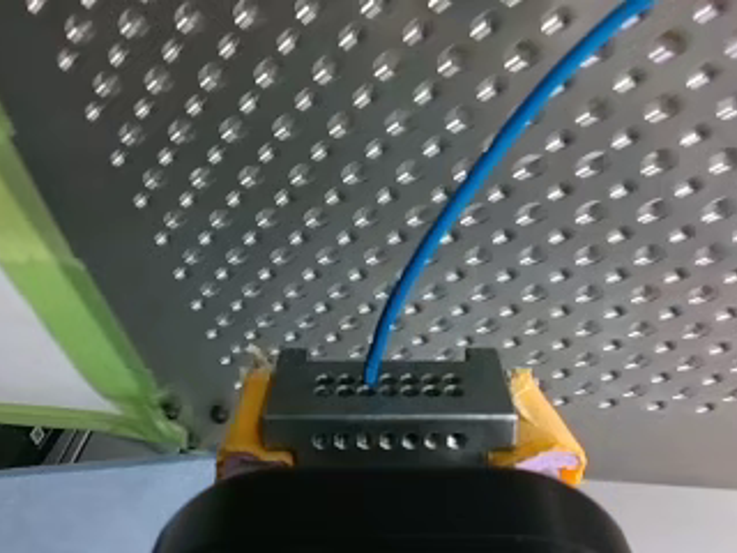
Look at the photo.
The spot at pixel (678, 47) and the perforated counter located at (692, 286): which is further from the camera?
the perforated counter located at (692, 286)

Which is nearer to us in this shot, the spot at pixel (655, 514) or the spot at pixel (613, 49)?
the spot at pixel (613, 49)

Tell me the distance from the viewpoint to the spot at pixel (3, 367).
396 mm

Estimate the camera's range to the spot at pixel (137, 118).
250 mm

I'd like the distance from the camera to the spot at pixel (49, 392).
409 mm

Find the distance between the spot at pixel (330, 95) and the perforated counter located at (692, 286).
148 mm

